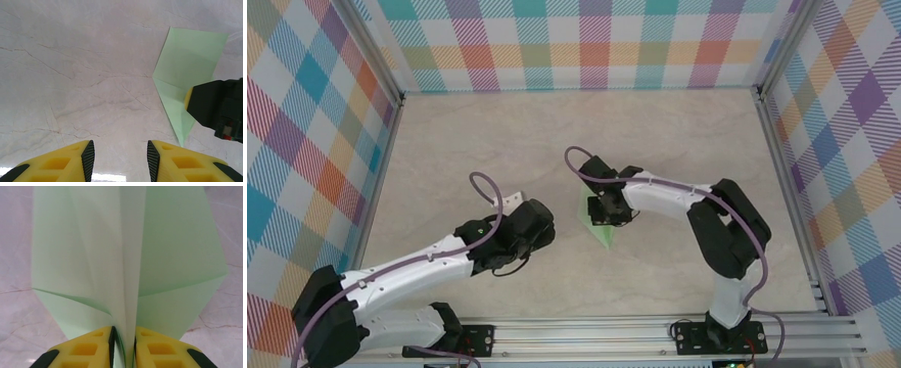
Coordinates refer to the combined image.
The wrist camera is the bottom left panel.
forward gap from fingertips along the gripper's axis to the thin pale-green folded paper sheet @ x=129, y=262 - 2.2 centimeters
